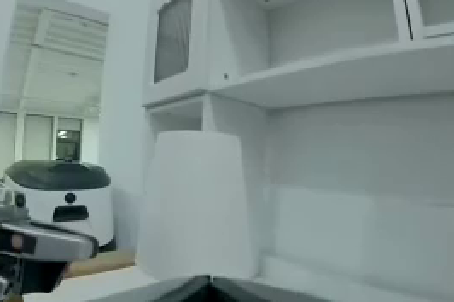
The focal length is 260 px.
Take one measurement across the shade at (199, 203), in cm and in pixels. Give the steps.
Physical span ≈ 12.7 cm
Edge pixels: (144, 205), (248, 203)
Span in the image = √((248 − 144)² + (205 − 203)²) = 104 px
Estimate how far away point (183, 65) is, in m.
0.629
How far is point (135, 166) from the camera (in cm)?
135.4
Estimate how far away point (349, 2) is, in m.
0.562
